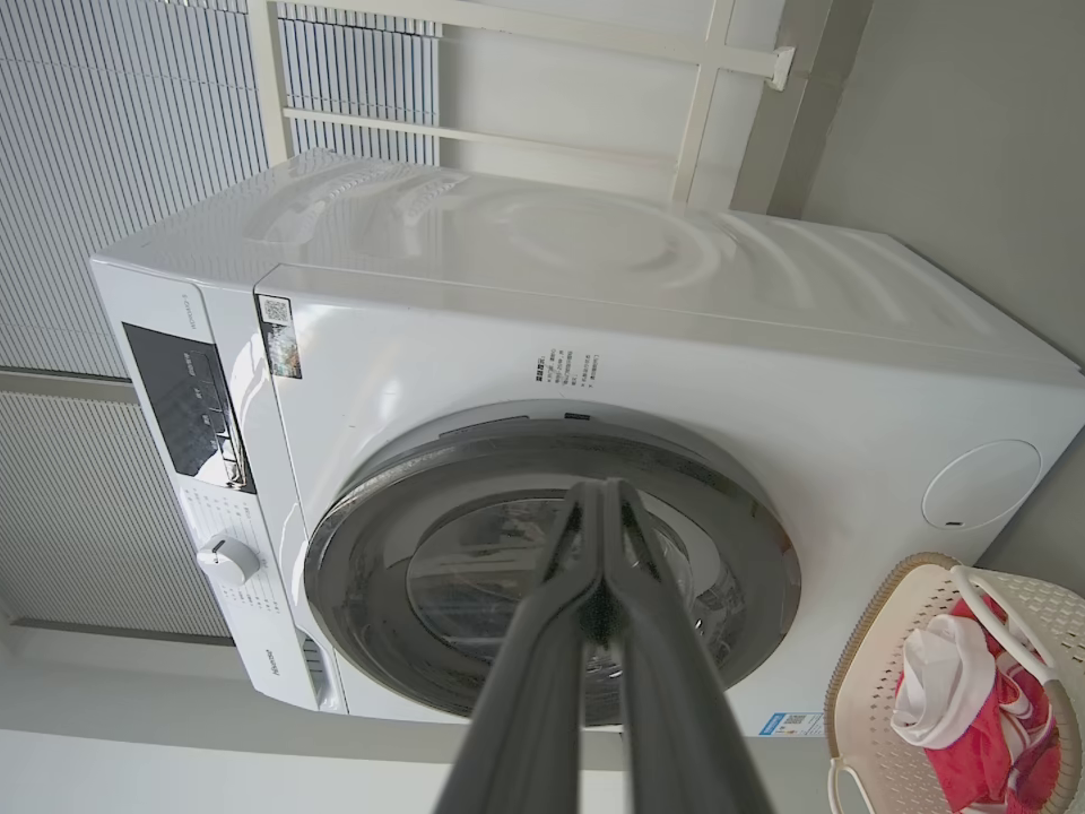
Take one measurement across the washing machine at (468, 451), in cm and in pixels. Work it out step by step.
Real span ≈ 80.9 cm
Endpoints: (146, 407), (1003, 526)
Span in pixels = √((1003 - 146)² + (526 - 407)²) = 865 px
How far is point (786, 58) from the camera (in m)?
1.010
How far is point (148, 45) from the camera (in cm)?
105.9
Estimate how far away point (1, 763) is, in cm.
153.8
